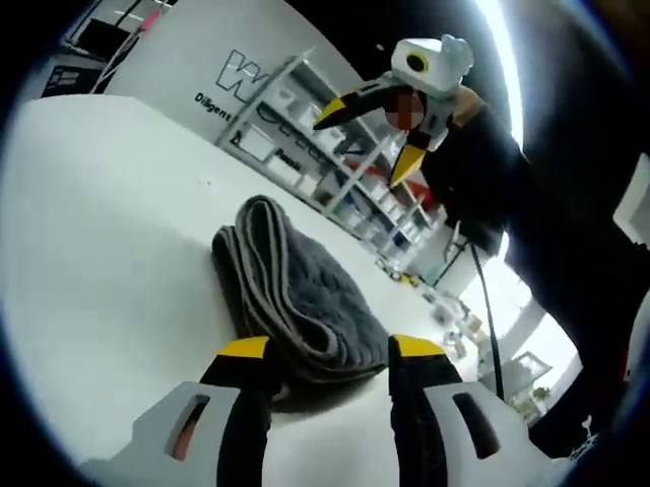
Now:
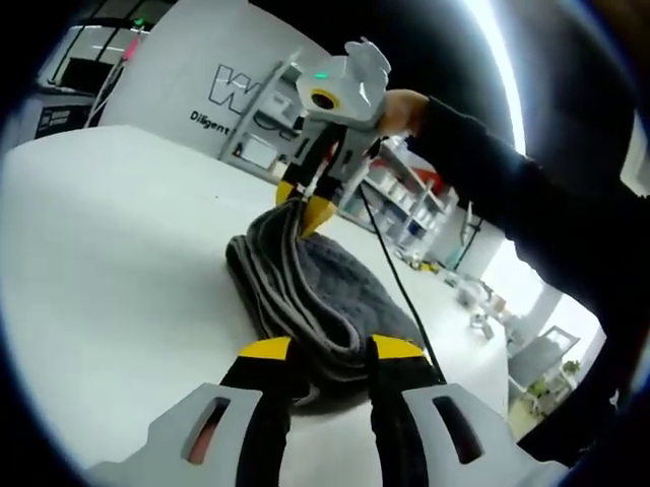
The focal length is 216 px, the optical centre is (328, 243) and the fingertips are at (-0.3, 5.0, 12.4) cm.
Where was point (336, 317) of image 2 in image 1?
[314, 322]
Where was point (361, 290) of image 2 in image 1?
[341, 297]
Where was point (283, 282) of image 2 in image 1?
[268, 278]
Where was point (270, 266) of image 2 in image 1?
[257, 259]
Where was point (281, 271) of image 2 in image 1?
[267, 266]
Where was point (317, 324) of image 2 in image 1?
[295, 326]
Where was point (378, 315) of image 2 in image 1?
[357, 323]
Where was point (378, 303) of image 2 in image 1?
[357, 312]
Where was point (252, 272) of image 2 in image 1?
[239, 265]
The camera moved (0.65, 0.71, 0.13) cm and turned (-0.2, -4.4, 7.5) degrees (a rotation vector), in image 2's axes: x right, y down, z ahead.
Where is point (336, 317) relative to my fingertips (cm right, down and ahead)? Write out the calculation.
Match in image 1: (314, 322)
Lens distortion: small
Without the rotation = (314, 322) rotated by (0.2, 4.4, -7.5) degrees = (341, 321)
Shift in x = 341 − 336 = 5 px, too small to triangulate
Depth by eye ≈ 13.7 cm
Right of the camera ≈ 0.5 cm
Down from the camera ≈ 4.9 cm
From the fingertips = (right, down, depth) − fingertips = (0.5, 4.9, 13.7) − (-0.3, 5.0, 12.4) = (0.8, -0.1, 1.3) cm
If I closed now, would that point be between the fingertips? maybe
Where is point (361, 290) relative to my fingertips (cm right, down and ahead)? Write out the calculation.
Match in image 1: (341, 297)
Lens distortion: small
Without the rotation = (341, 297) rotated by (0.2, 4.4, -7.5) degrees = (365, 293)
Shift in x = 365 − 361 = 4 px, too small to triangulate
Depth by eye ≈ 20.7 cm
Right of the camera = (x − centre x) × depth / focal length = (361 − 328) × 20.7 / 216 = 3.2 cm
Down from the camera = (y − centre y) × depth / focal length = (290 − 243) × 20.7 / 216 = 4.5 cm
From the fingertips = (right, down, depth) − fingertips = (3.2, 4.5, 20.7) − (-0.3, 5.0, 12.4) = (3.5, -0.5, 8.3) cm
If I closed now, would that point be between the fingertips? no
